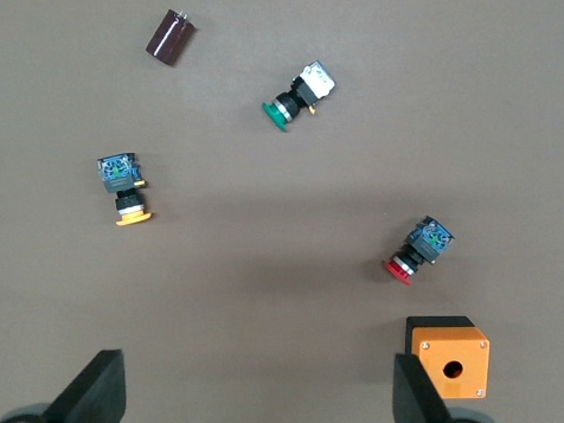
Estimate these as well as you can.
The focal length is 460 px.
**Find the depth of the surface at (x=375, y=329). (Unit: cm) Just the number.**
56.6

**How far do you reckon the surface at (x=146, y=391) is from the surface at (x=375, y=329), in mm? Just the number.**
298

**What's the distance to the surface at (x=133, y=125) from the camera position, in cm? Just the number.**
52.4

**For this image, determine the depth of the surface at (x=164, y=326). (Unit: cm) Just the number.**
57.1

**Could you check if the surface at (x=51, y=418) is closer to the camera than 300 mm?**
Yep.

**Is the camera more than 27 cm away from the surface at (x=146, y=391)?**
Yep.

